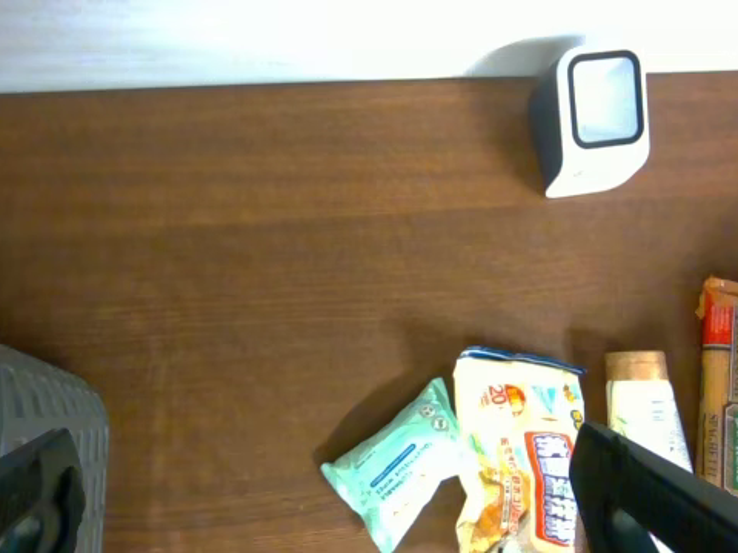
Query: Estimate, in the real 3D scene, the distance from pixel <468, 52> to pixel <5, 264>.
Result: 491 millimeters
Query: Depth of pixel <589, 221> from the viewer?
Result: 535 millimeters
Query: So how far away from us is pixel <5, 264> in this picture?
Result: 429 millimeters
Query: Depth to pixel <468, 52>, please.
Result: 514 millimeters
Query: Which is nearer in depth, pixel <575, 312> or pixel <422, 469>?
Result: Pixel <422, 469>
Query: Pixel <422, 469> and pixel <575, 312>: distance?
Result: 223 millimeters
Query: Depth estimate for pixel <340, 115>, please.
Result: 517 millimeters
Query: How far is pixel <0, 94> from where the picture was taken?
Result: 465 millimeters
